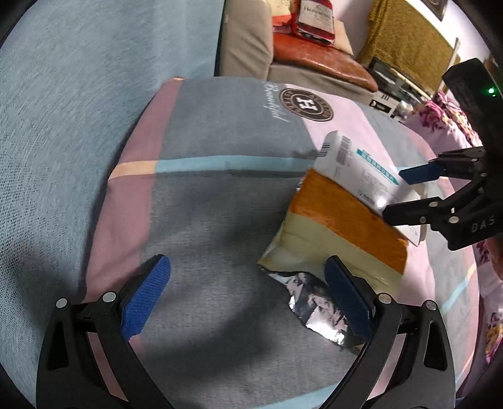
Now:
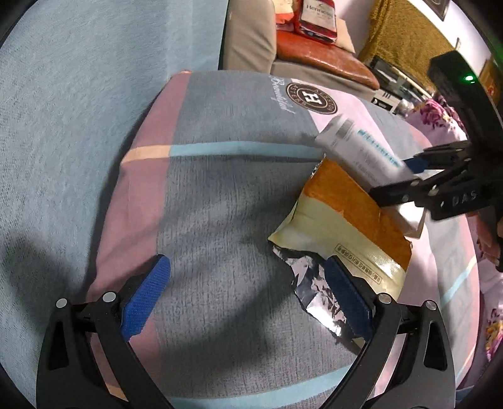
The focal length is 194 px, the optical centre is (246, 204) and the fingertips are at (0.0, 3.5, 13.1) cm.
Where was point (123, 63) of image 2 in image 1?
[112, 70]
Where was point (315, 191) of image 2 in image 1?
[302, 206]
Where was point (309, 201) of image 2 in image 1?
[297, 218]
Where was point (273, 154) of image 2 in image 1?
[262, 168]
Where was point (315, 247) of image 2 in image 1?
[306, 266]
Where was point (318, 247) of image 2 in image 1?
[310, 266]
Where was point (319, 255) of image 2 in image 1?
[312, 274]
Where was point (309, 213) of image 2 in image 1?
[297, 231]
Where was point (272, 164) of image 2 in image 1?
[260, 180]
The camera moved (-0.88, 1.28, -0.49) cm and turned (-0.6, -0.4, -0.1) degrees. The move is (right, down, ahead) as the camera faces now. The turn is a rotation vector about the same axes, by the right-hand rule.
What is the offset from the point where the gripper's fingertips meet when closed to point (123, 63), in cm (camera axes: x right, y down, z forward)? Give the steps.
Same point in image 1: (112, 70)
Lens distortion: too large to triangulate
Estimated depth: about 13.3 cm
Right of the camera: about -13.3 cm
Down from the camera: about -15.2 cm
From the fingertips = (right, down, depth) - fingertips = (-13.3, -15.2, 13.3) - (0.0, 3.5, 13.1) = (-13.3, -18.7, 0.2) cm
Between the fingers? no
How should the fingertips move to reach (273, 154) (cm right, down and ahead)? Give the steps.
Same point in image 1: (262, 168)
Lens distortion: too large to triangulate
Estimated depth: about 17.0 cm
Right of the camera: about 2.5 cm
Down from the camera: about -4.6 cm
From the fingertips = (right, down, depth) - fingertips = (2.5, -4.6, 17.0) - (0.0, 3.5, 13.1) = (2.5, -8.1, 3.9) cm
Between the fingers? no
